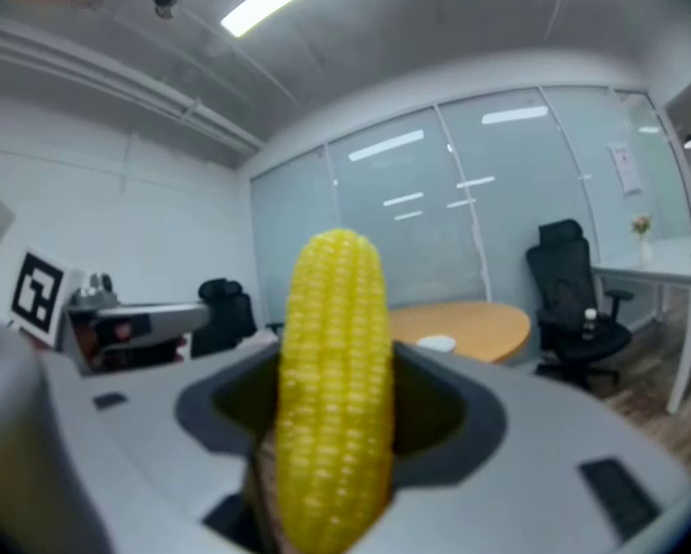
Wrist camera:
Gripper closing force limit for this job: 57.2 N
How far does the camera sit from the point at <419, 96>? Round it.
approximately 4 feet
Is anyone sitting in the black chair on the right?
No, it has no one in it.
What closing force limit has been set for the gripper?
57.2 N
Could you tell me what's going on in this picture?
A yellow ear of corn stands upright in front of the camera in an office-like room with frosted panels, black chairs and tables.
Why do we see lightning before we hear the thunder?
Light travels much faster than sound, so the flash reaches us first.
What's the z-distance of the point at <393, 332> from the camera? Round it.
approximately 3 feet
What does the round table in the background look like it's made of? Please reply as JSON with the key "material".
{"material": "wood"}
